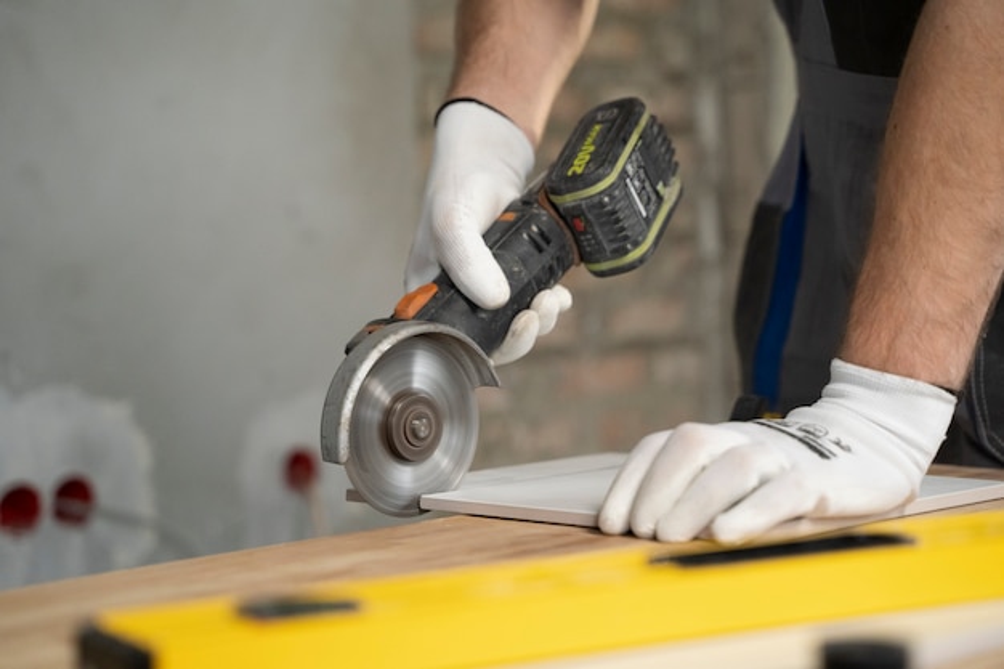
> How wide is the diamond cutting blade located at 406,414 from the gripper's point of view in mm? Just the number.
101
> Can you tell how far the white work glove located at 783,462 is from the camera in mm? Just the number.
948
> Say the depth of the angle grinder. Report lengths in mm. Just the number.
1060
